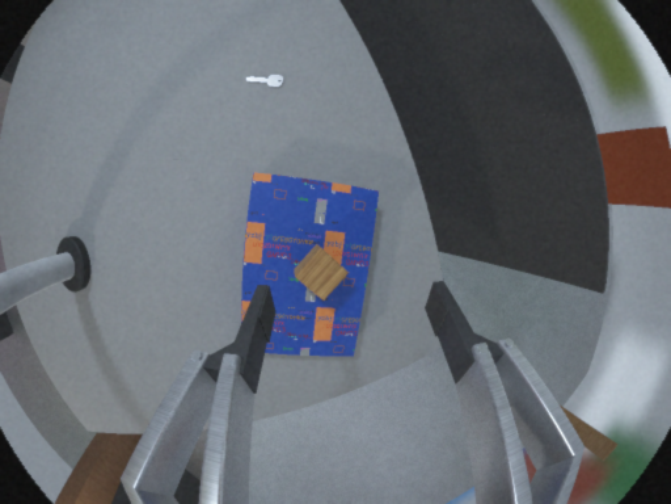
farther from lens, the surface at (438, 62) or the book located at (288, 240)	the surface at (438, 62)
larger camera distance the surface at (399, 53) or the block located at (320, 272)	the surface at (399, 53)
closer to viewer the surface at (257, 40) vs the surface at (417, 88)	the surface at (257, 40)
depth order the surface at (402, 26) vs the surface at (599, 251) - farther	the surface at (402, 26)
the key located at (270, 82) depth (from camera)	9.8 inches
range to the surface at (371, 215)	10.6 inches
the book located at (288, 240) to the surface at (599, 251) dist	22.1 inches
